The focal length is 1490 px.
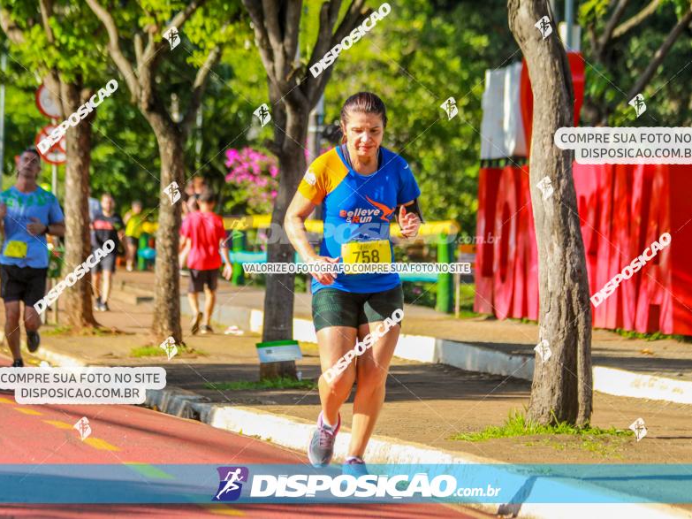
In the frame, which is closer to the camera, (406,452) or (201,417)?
(406,452)

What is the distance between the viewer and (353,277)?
8.04m

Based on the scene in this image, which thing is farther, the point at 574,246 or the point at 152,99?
the point at 152,99

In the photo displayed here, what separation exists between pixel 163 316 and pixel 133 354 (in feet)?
3.85

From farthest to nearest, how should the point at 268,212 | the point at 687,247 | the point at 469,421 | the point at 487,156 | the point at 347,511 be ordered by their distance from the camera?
the point at 268,212, the point at 487,156, the point at 687,247, the point at 469,421, the point at 347,511

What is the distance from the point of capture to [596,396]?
13333mm

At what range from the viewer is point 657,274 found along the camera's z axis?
1731 cm

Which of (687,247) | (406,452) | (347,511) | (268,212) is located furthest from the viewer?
(268,212)

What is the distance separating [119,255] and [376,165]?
32399mm

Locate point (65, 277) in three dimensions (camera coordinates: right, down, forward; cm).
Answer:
(-346, 22, 1845)

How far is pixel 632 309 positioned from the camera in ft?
59.0

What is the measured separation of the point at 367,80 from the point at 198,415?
28.8 m

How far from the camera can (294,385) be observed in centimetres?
1344

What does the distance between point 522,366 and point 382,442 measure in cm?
574

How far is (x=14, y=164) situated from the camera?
39.2 meters

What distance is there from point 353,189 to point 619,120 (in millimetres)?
17457

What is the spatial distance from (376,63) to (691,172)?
79.5ft

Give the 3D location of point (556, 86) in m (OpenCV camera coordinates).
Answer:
(1.42, -1.17, 10.07)

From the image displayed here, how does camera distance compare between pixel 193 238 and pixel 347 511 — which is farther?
pixel 193 238

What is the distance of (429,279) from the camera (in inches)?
924

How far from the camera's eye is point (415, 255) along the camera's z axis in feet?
94.2

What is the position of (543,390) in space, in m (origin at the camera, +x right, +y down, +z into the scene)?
(1.31, 0.87, 9.95)

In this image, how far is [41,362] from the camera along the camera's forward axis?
634 inches
